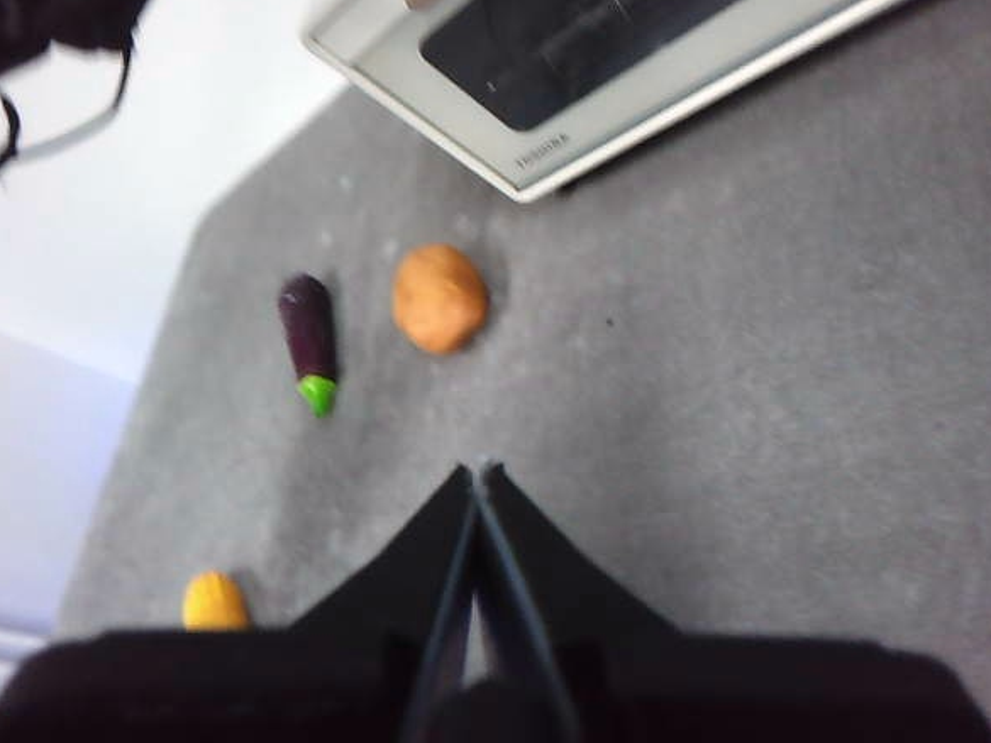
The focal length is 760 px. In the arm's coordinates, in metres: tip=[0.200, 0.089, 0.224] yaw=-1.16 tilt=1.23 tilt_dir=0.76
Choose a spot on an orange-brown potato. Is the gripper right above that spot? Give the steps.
Orange-brown potato: pixel (441, 297)
Spot straight below the gripper: (929, 725)
Offset right in the picture: about -0.182 m
Offset up in the picture: about 0.273 m
Picture right, in the arm's axes = (cos(yaw), sin(yaw)) = (cos(-1.16), sin(-1.16)) = (0.399, -0.917)
Picture up, in the arm's axes = (-sin(yaw), cos(yaw)) = (0.917, 0.399)
Move = offset right * picture right + offset up * picture up = -0.182 * (0.399, -0.917) + 0.273 * (0.917, 0.399) = (0.178, 0.276) m
New position = tip + move = (0.200, 0.089) + (0.178, 0.276) = (0.378, 0.365) m
Distance to move = sqrt(0.178^2 + 0.276^2) = 0.328 m
Lined up (within 0.02 m)? 0.328 >= 0.02, so no
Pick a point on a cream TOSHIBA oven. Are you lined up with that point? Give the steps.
Cream TOSHIBA oven: pixel (641, 33)
Spot straight below the gripper: (929, 725)
Offset right in the picture: about 0.008 m, ignoring height (the point only appears left of the landing spot because of the viewpoint)
Offset up in the picture: about 0.302 m
Picture right, in the arm's axes = (cos(yaw), sin(yaw)) = (cos(-1.16), sin(-1.16)) = (0.399, -0.917)
Picture up, in the arm's axes = (-sin(yaw), cos(yaw)) = (0.917, 0.399)
Move = offset right * picture right + offset up * picture up = 0.008 * (0.399, -0.917) + 0.302 * (0.917, 0.399) = (0.280, 0.113) m
New position = tip + move = (0.200, 0.089) + (0.280, 0.113) = (0.480, 0.202) m
Distance to move = sqrt(0.280^2 + 0.113^2) = 0.302 m
Lined up (within 0.02 m)? 0.302 >= 0.02, so no
